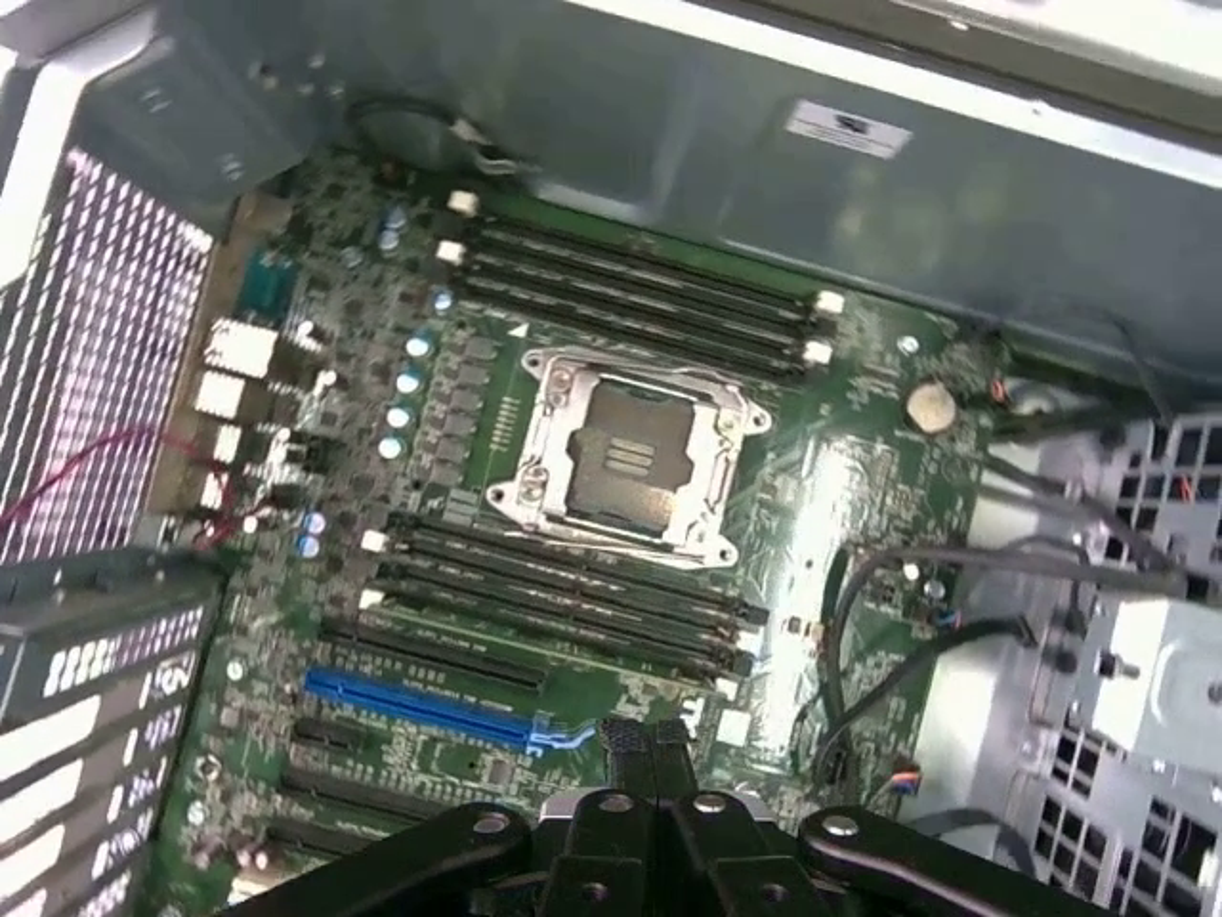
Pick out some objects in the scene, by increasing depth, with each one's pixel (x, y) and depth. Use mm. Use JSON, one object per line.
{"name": "black cable", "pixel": [489, 159], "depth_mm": 281}
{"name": "blue PCIe slot", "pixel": [329, 684], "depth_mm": 288}
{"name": "black RAM slot", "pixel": [287, 833], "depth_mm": 289}
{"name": "black cable", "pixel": [919, 660], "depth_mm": 290}
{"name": "black RAM slot", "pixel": [312, 730], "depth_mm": 290}
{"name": "black RAM slot", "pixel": [333, 629], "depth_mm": 292}
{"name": "black RAM slot", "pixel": [294, 780], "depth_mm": 295}
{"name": "black cable", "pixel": [1140, 547], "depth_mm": 295}
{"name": "green motherboard", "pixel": [568, 470], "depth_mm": 296}
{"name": "black cable", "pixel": [839, 602], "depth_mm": 296}
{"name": "black RAM slot", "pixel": [648, 579], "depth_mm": 299}
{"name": "black RAM slot", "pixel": [627, 623], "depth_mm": 300}
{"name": "silver CPU socket", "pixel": [625, 455], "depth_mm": 302}
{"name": "black RAM slot", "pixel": [598, 319], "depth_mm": 302}
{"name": "black RAM slot", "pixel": [526, 270], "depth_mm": 304}
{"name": "black RAM slot", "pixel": [642, 268], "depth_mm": 305}
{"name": "black cable", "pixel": [1011, 841], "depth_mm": 315}

